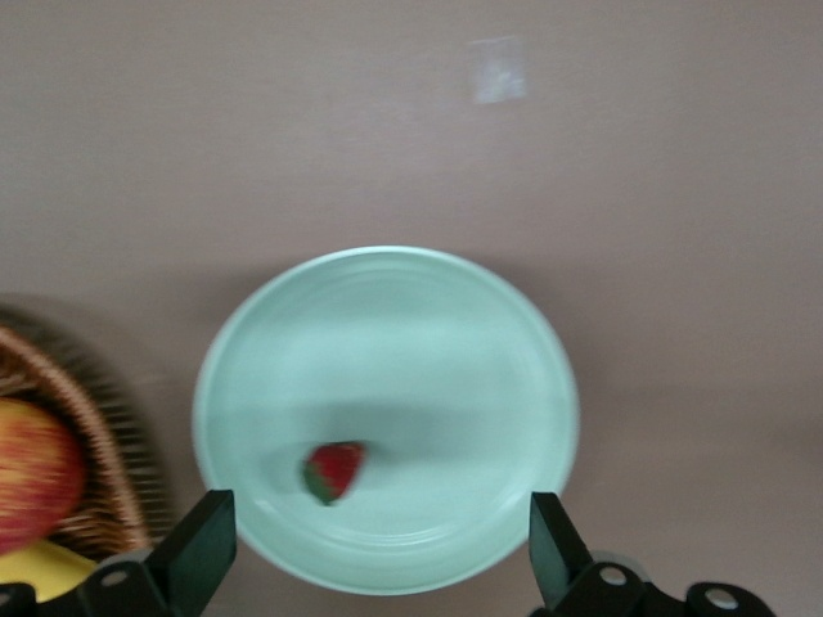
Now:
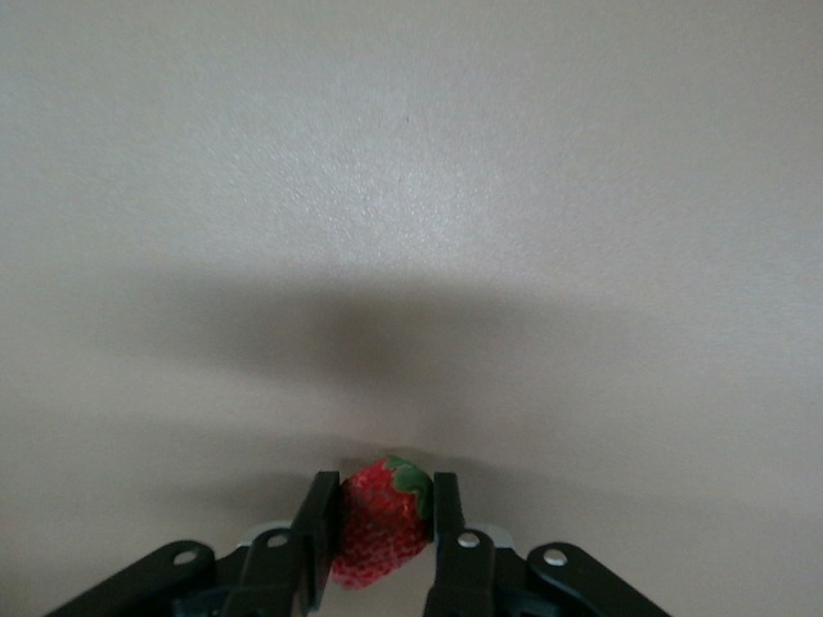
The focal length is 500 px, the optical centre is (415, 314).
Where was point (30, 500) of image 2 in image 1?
[617, 248]
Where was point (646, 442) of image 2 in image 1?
out of view
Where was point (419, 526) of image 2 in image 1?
moved
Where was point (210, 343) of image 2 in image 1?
[717, 123]
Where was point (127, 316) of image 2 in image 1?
[667, 117]
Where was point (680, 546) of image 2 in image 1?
out of view
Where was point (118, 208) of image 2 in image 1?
[658, 47]
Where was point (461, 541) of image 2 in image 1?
on the gripper
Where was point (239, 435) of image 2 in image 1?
[738, 179]
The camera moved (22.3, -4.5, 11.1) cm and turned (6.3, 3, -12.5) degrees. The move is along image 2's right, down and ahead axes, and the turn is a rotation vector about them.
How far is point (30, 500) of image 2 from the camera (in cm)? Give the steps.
Match in image 1: (617, 248)
Lens distortion: small
With the camera's turn undone = (617, 248) rotated by (-6.3, -3, 12.5) degrees = (590, 345)
Shift in x = 590 - 30 = 560 px
Pixels from centre = 590 - 415 = 175 px
Depth = (focal length · move right - pixels from centre · move ahead) / shift = (500 · 22.3 - 175 · 11.1) / 560 = (11150 - 1942.5) / 560 = 9207.5 / 560 = 16.4 cm
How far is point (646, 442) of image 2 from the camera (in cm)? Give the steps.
Match in image 1: out of view, so can't triangulate
Depth ≈ 17.1 cm
